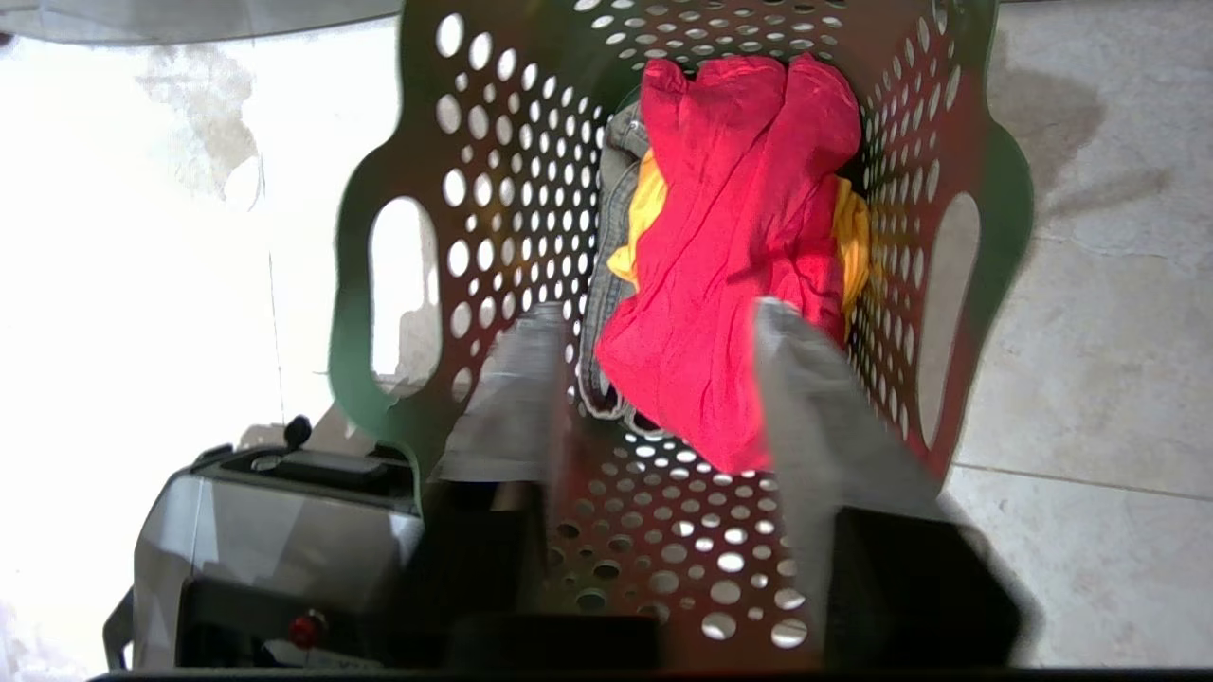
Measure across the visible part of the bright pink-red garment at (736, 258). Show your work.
Physical span ~ 14.5 cm
Edge pixels: (639, 242), (841, 276)
Apparent span = sqrt((841 - 639)**2 + (276 - 242)**2) = 205 px
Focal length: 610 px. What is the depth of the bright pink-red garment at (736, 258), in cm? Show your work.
Distance from the camera = focal length * physical span / apparent span = 610 * 14.5 / 205 = 43.1 cm
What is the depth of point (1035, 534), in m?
0.563
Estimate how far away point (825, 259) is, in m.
0.425
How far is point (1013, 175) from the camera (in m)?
0.200
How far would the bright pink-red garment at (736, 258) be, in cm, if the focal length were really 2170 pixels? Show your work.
Distance from the camera = focal length * physical span / apparent span = 2170 * 14.5 / 205 = 153.5 cm
